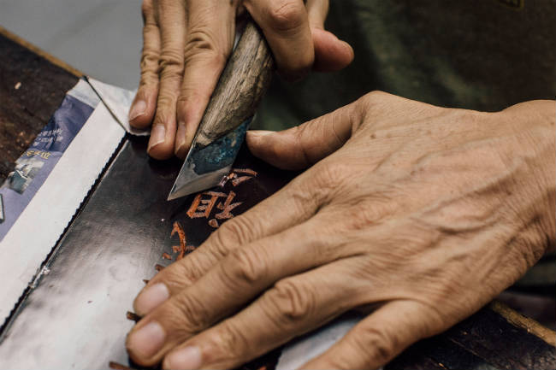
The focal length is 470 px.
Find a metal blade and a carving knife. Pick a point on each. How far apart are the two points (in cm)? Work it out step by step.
Metal blade: at (209, 162), depth ~ 21.5 cm
Carving knife: at (227, 115), depth ~ 22.2 cm
Difference in the image plane ~ 2.4 cm
Depth difference = 22.2 - 21.5 = 0.7 cm
Straight-line distance = sqrt(difference in the image plane**2 + depth difference**2) = sqrt(2.4**2 + 0.7**2) = 2.5 cm
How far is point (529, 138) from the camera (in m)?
0.193
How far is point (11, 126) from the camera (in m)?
0.246
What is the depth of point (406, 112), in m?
0.212
